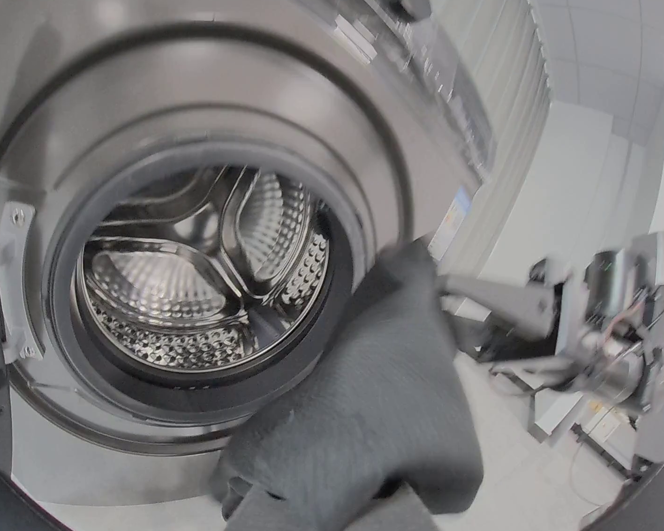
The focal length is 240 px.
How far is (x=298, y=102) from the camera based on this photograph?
176 mm

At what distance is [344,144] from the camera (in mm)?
217

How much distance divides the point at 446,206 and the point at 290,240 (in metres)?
0.355

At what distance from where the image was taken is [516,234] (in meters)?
1.914

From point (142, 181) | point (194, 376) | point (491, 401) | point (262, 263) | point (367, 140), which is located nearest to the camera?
point (142, 181)

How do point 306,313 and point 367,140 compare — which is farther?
point 306,313

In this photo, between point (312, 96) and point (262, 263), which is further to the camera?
point (262, 263)

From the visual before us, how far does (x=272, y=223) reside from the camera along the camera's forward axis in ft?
1.765

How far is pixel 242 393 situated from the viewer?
0.303 m

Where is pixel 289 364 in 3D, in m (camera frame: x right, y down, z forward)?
(-0.064, 0.150, 0.348)

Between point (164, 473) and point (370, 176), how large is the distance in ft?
1.713

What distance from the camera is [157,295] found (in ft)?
1.446

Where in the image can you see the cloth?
(361, 415)

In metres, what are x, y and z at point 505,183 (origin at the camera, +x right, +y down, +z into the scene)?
(1.363, -0.656, 1.641)

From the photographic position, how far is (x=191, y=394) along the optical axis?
26.9 cm

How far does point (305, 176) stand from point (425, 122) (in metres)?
0.161

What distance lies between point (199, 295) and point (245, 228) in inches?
7.36

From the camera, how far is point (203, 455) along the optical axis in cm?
28.5
